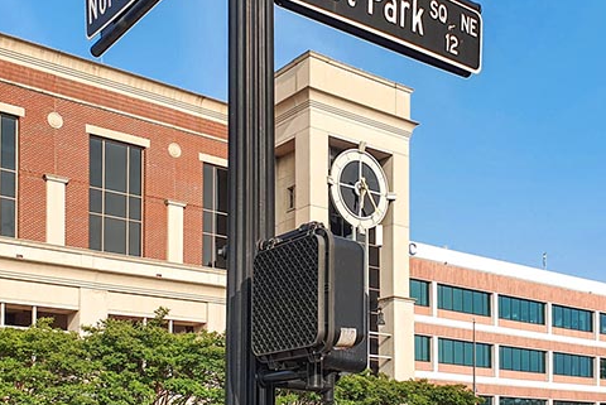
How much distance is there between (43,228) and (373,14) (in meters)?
44.8

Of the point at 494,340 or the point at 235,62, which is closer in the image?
the point at 235,62

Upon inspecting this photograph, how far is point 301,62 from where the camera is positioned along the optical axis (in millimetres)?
58721

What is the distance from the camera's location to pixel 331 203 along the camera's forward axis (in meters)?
59.2

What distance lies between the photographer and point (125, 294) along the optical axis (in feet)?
163

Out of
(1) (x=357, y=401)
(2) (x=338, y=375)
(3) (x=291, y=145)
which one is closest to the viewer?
(2) (x=338, y=375)

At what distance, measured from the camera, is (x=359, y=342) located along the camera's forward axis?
11.5 ft

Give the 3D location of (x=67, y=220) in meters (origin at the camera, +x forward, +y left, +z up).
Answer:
(48.72, 10.42, -0.78)

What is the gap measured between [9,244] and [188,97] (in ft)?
42.6

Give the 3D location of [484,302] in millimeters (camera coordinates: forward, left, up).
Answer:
(73541, -12051, -6630)

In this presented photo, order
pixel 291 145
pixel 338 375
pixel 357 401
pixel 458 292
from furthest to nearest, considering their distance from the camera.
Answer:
pixel 458 292
pixel 291 145
pixel 357 401
pixel 338 375

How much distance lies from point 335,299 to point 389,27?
1540mm

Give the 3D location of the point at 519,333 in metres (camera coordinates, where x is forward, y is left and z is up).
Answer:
(75.73, -14.82, -8.98)

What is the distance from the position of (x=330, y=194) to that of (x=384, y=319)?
7901 mm

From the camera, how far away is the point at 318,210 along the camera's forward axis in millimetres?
57431

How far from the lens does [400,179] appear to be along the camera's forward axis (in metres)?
62.6

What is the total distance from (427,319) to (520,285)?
11.0 m

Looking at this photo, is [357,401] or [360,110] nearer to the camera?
[357,401]

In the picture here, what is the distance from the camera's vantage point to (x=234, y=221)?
13.0 feet

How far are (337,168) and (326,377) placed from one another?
5544 centimetres

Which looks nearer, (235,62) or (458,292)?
(235,62)

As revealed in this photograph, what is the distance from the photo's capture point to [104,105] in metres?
50.9

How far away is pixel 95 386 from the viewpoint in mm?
40191
